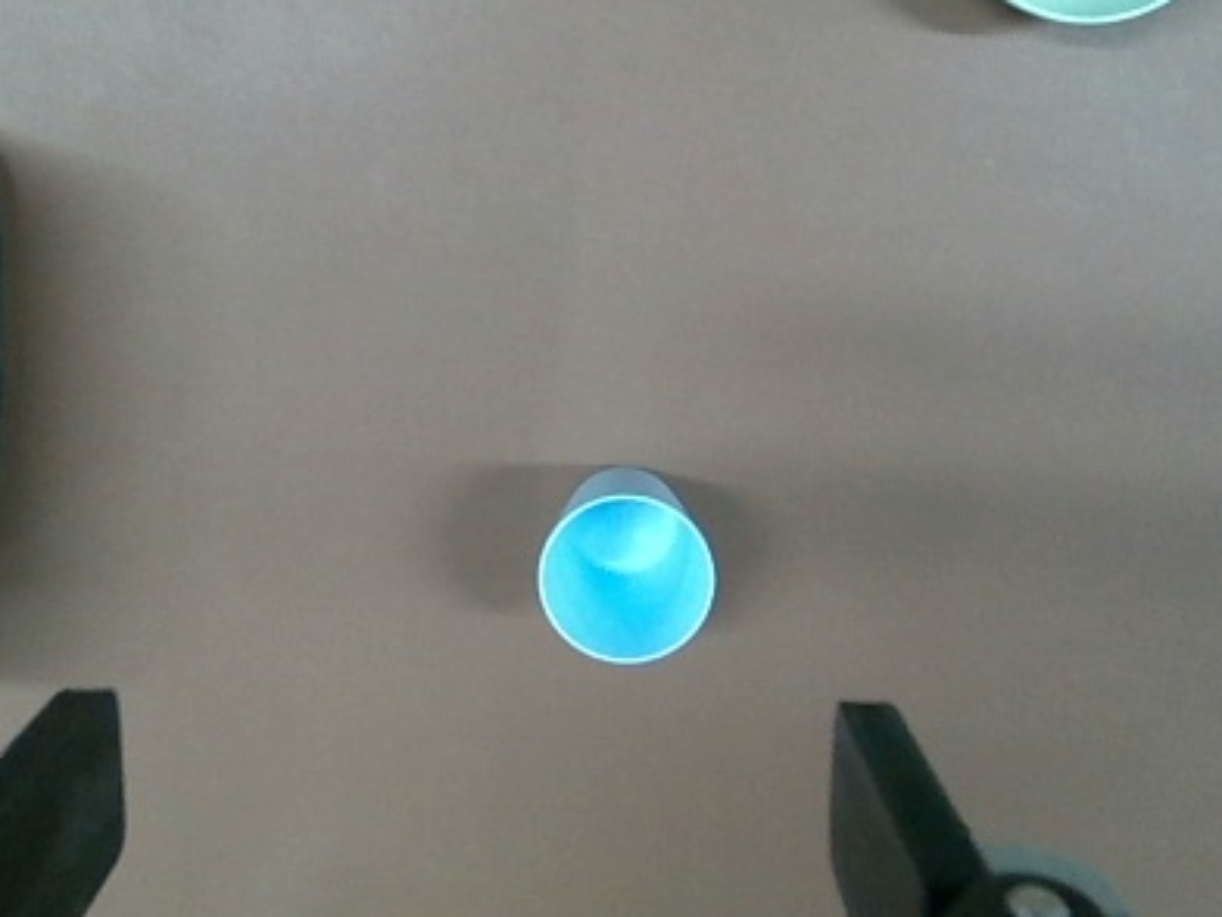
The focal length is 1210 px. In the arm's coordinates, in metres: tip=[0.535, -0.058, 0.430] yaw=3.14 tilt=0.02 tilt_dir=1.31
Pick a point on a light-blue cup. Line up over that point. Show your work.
Light-blue cup: at (625, 562)
Where the gripper would land: (539, 344)
Offset right in the picture: about 0.040 m
Offset up in the picture: about -0.109 m
Picture right, in the arm's axes = (cos(yaw), sin(yaw)) = (cos(3.14), sin(3.14)) = (-1.000, 0.002)
Picture up, in the arm's axes = (-sin(yaw), cos(yaw)) = (-0.002, -1.000)
Move = offset right * picture right + offset up * picture up = 0.040 * (-1.000, 0.002) + (-0.109) * (-0.002, -1.000) = (-0.040, 0.109) m
Goal = tip + move = (0.535, -0.058) + (-0.040, 0.109) = (0.495, 0.051) m
Length of the move = sqrt((-0.040)^2 + 0.109^2) = 0.116 m
Lined up before the move (within 0.02 m)? 0.116 >= 0.02, so no
